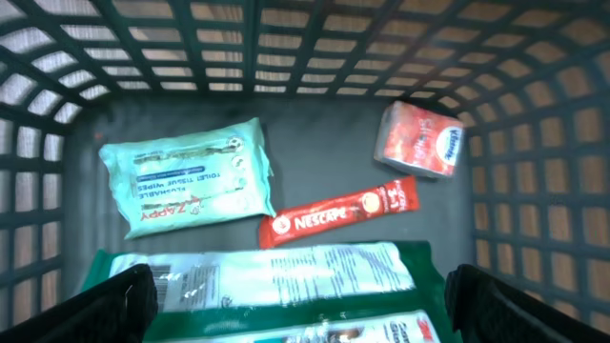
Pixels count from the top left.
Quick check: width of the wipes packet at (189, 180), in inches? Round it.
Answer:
3
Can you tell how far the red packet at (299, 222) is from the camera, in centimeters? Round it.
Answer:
27
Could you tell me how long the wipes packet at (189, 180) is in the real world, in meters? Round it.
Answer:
0.12
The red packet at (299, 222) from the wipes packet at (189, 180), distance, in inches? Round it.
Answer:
4
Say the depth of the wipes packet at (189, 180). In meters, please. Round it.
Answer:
0.24
